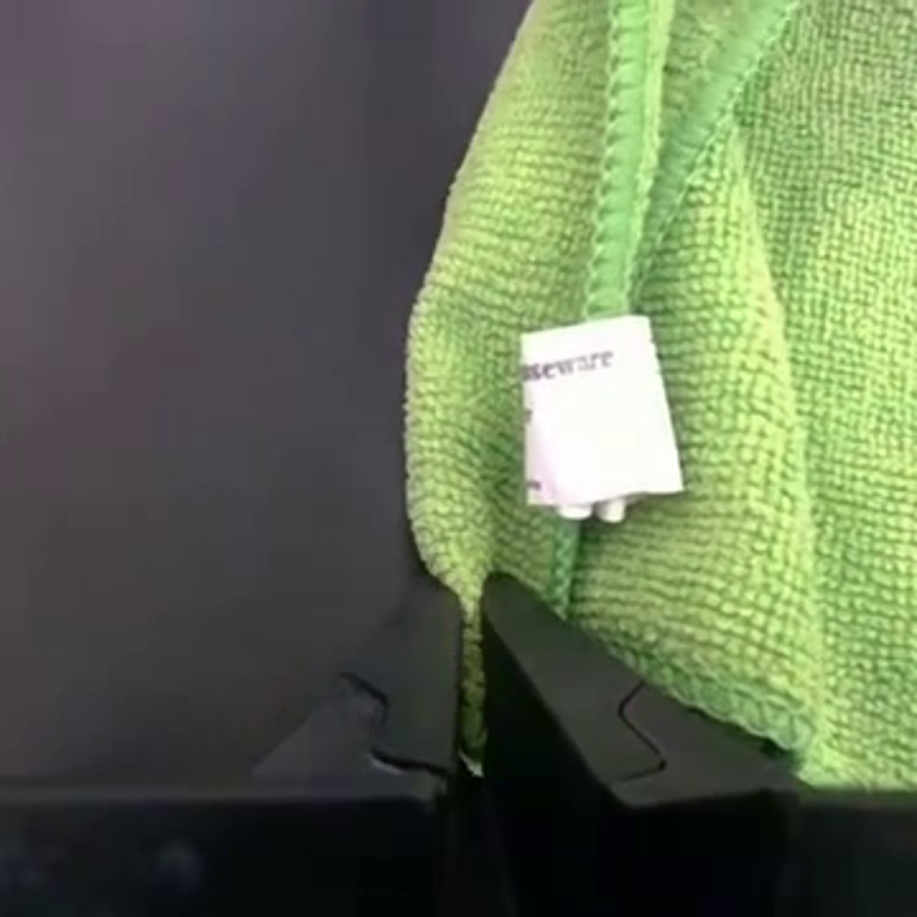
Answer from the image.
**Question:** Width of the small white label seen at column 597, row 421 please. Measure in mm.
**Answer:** 18 millimeters

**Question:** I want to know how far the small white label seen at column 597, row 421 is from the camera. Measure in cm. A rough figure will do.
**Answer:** 10 centimeters

